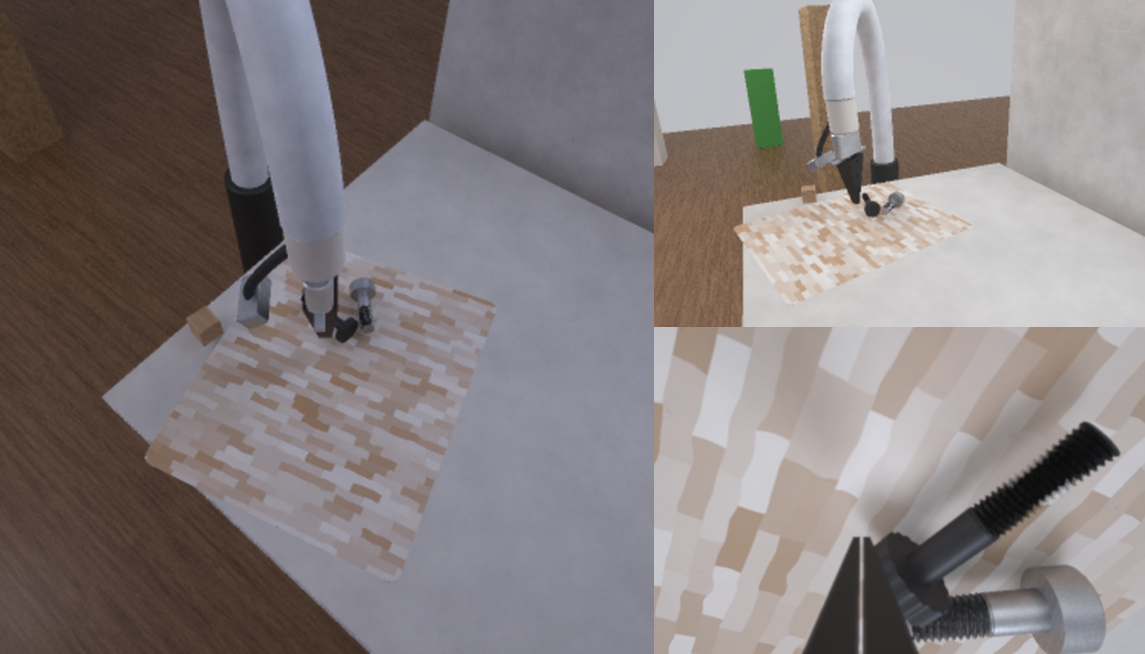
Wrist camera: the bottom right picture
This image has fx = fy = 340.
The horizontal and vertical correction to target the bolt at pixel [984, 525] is 0.044 metres right and 0.001 metres up.
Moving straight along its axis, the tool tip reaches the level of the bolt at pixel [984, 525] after 0.015 metres.
